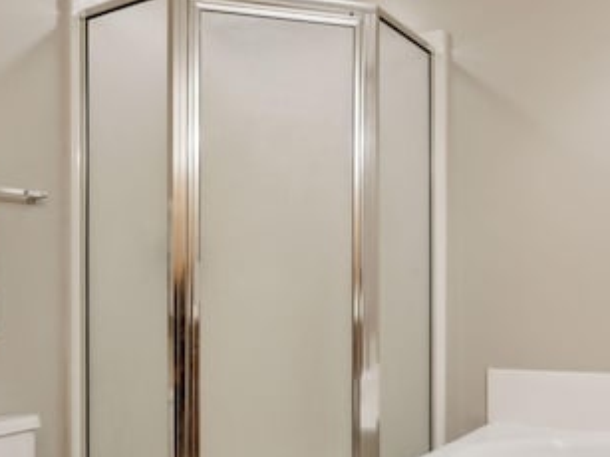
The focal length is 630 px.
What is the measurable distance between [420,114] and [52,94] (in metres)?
1.30

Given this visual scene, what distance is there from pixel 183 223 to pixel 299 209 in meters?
0.37

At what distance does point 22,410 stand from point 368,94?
1.55 m

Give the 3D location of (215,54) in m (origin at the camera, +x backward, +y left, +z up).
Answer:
(-2.21, 0.27, 0.56)

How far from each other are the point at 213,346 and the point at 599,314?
133 cm

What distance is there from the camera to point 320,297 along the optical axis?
218 centimetres

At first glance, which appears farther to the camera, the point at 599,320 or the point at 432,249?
the point at 432,249

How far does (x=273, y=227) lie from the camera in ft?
7.16

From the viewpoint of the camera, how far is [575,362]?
83.2 inches

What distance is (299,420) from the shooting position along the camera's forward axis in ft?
7.04

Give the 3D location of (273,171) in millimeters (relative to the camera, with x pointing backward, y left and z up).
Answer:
(-2199, 93, 183)

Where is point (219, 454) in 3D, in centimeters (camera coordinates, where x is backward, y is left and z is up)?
(-209, 27, -75)

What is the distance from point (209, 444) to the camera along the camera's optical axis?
6.84ft

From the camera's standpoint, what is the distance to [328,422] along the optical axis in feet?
7.04

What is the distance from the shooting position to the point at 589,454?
71.5 inches

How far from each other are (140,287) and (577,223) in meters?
1.54

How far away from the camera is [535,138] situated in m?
2.29

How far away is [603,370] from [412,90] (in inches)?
49.9

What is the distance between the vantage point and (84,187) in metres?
2.39
